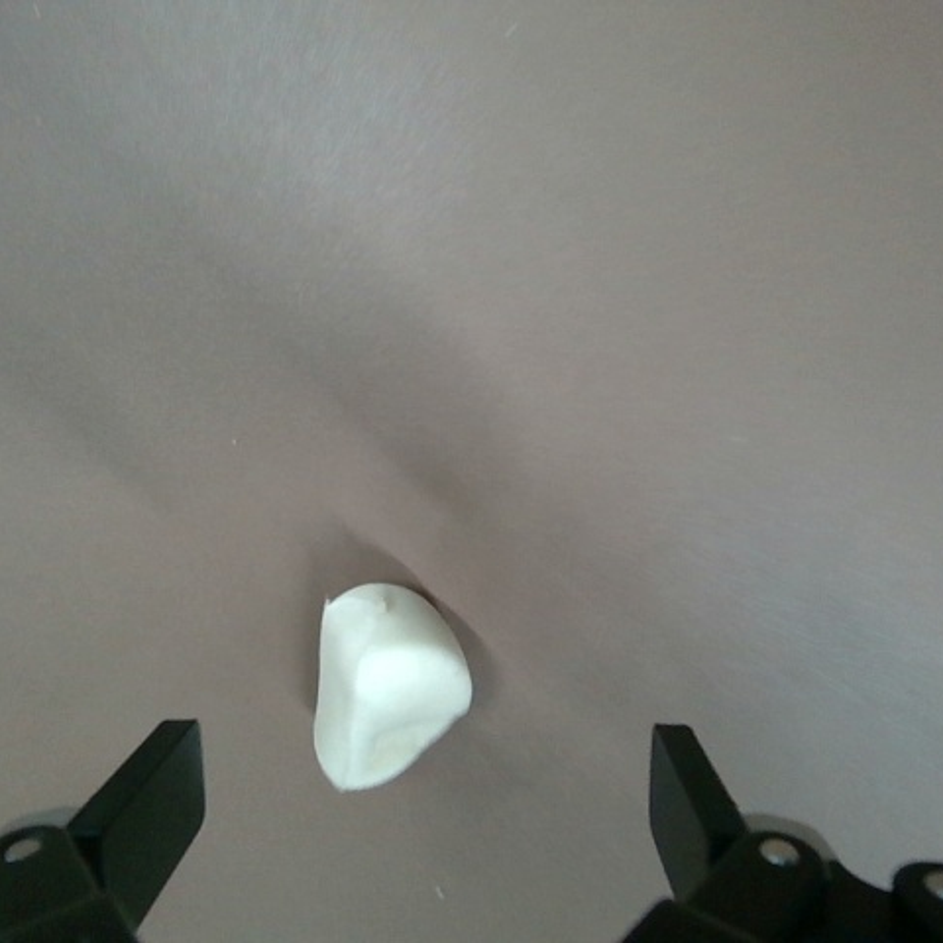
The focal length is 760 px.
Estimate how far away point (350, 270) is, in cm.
22.9
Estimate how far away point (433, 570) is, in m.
0.246
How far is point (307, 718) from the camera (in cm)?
25.8
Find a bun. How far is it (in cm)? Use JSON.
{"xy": [389, 690], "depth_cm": 23.3}
